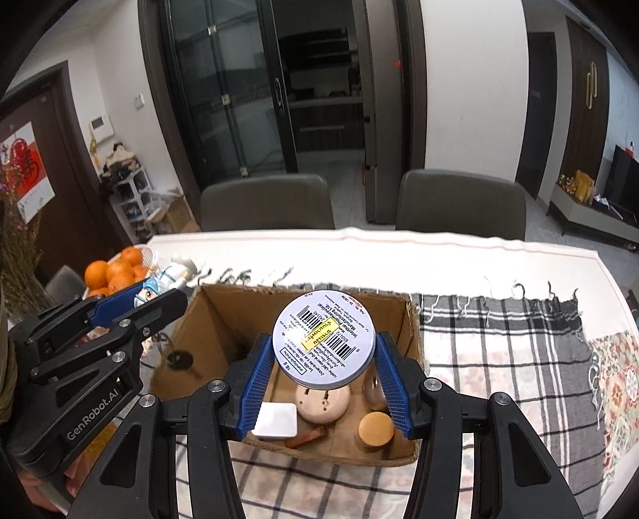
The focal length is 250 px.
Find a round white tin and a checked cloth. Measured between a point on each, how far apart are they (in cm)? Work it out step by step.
Round white tin: at (324, 345), depth ~ 10.8 cm
Checked cloth: at (499, 359), depth ~ 29.1 cm
Difference across the image ~ 28.9 cm
Depth difference = 29.1 - 10.8 = 18.3 cm
Distance = sqrt(difference across the image**2 + depth difference**2) = sqrt(28.9**2 + 18.3**2) = 34.2 cm
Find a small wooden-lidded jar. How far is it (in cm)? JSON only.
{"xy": [376, 430], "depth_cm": 21.9}
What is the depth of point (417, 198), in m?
0.54
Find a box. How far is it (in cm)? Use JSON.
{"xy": [413, 319], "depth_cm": 20.4}
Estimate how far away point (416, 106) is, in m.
0.93
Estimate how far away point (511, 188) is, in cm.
47.3
